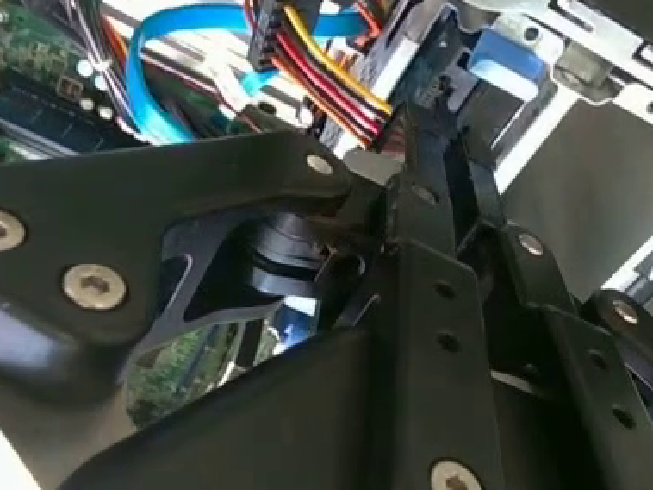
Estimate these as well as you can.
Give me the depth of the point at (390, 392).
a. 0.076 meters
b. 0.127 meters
a.
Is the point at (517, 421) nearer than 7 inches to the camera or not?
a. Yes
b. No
a.
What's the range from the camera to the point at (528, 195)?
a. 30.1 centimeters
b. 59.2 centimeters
a.
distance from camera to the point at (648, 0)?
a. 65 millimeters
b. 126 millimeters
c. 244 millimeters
b.
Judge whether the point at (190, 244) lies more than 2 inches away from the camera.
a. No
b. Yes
b.
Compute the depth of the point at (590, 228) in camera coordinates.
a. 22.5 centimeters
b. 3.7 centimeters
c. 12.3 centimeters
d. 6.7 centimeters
a.
